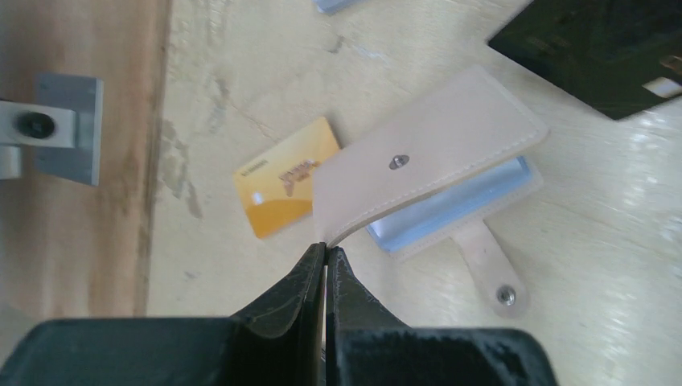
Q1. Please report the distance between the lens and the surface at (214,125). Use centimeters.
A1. 28.2 centimeters

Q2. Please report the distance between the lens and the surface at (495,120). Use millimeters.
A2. 131 millimeters

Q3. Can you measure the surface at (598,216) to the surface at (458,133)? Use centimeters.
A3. 11.0 centimeters

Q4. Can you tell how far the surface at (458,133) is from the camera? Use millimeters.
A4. 138 millimeters

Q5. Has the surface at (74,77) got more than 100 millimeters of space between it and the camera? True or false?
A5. true

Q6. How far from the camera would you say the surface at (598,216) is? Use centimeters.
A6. 18.5 centimeters

